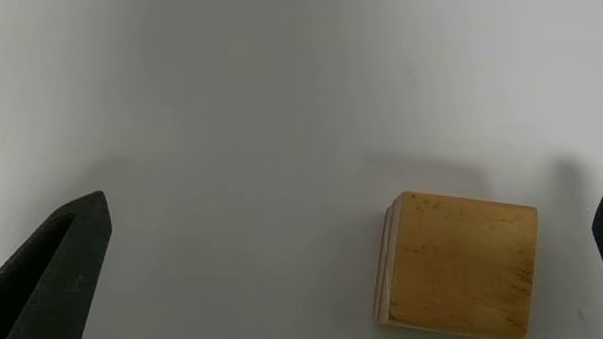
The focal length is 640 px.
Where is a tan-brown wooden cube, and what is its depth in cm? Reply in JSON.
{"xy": [458, 267], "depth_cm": 12.4}
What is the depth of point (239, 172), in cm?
15.4
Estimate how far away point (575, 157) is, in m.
0.16
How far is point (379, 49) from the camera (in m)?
0.17
